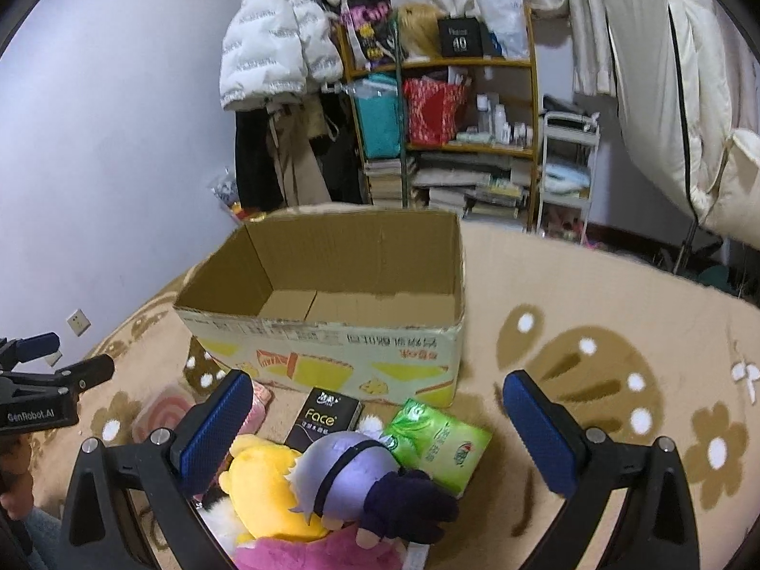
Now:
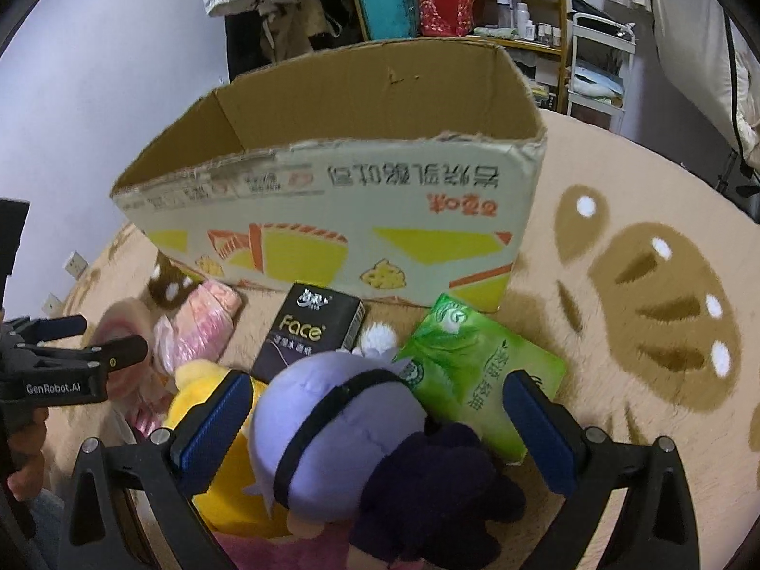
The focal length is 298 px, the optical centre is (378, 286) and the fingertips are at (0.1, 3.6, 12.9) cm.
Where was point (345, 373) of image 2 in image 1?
[355, 441]
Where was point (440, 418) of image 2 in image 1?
[407, 467]
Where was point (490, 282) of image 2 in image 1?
[440, 391]
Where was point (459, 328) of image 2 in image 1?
[419, 417]
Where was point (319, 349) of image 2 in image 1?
[333, 430]
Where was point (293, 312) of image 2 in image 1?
[314, 407]
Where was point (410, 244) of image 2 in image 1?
[390, 371]
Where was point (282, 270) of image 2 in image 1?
[306, 379]
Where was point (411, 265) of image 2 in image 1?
[391, 381]
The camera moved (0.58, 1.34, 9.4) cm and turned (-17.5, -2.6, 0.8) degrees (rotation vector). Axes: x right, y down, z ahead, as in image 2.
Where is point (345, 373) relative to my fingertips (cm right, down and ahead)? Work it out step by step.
Same point in image 1: (355, 441)
Lens distortion: too large to triangulate
Estimated depth ~ 9.6 cm
Right of the camera = (x - centre x) * depth / focal length = (345 - 378) * 9.6 / 298 = -1.1 cm
Down from the camera = (y - centre y) * depth / focal length = (373 - 286) * 9.6 / 298 = 2.8 cm
From the fingertips = (right, down, depth) - fingertips = (-1.1, 2.8, 9.6) - (0.1, 3.6, 12.9) = (-1.2, -0.8, -3.3) cm
Would closing now pinch that exact spot? maybe
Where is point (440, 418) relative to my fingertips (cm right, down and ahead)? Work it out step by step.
Same point in image 1: (407, 467)
Lens distortion: too large to triangulate
Estimated depth ~ 11.5 cm
Right of the camera ~ 2.6 cm
Down from the camera ~ 5.6 cm
From the fingertips = (right, down, depth) - fingertips = (2.6, 5.6, 11.5) - (0.1, 3.6, 12.9) = (2.5, 2.0, -1.4) cm
Would closing now pinch that exact spot? maybe
